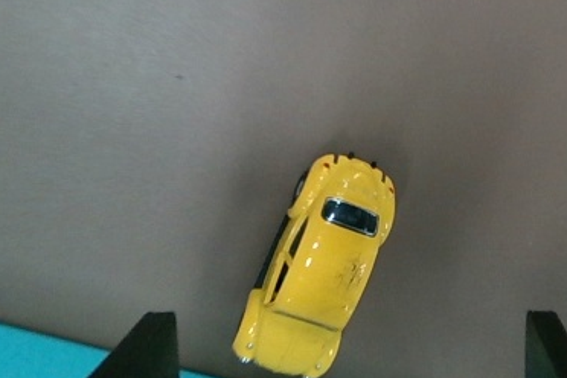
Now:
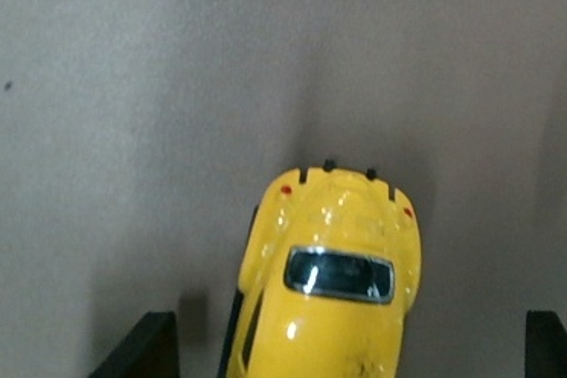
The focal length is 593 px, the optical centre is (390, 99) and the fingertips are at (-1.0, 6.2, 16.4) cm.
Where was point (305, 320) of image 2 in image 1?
[327, 237]
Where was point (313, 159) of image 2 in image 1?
[343, 148]
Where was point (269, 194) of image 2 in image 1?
[315, 165]
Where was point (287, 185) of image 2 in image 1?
[327, 162]
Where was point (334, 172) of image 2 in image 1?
[353, 160]
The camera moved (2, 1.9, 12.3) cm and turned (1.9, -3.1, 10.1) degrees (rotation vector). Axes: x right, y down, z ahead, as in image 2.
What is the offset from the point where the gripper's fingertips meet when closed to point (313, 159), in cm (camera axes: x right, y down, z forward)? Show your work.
Same point in image 1: (343, 148)
Lens distortion: small
With the camera's turn undone = (343, 148) rotated by (-1.9, 3.1, -10.1) degrees = (386, 172)
Shift in x = 386 - 313 = 73 px
Pixels from centre = 386 - 390 = -4 px
Depth = (focal length × move right - pixels from centre × move ahead) / shift = (593 × 2 - (-4) × 12.3) / 73 = (1186 - (-49.2)) / 73 = 1235.2 / 73 = 16.9 cm
Right of the camera = (x - centre x) × depth / focal length = (313 - 390) × 16.9 / 593 = -2.2 cm
Down from the camera = (y - centre y) × depth / focal length = (159 - 99) × 16.9 / 593 = 1.7 cm
From the fingertips = (right, down, depth) - fingertips = (-2.2, 1.7, 16.9) - (-1.0, 6.2, 16.4) = (-1.2, -4.5, 0.5) cm
Is that point where the fingertips would close? no
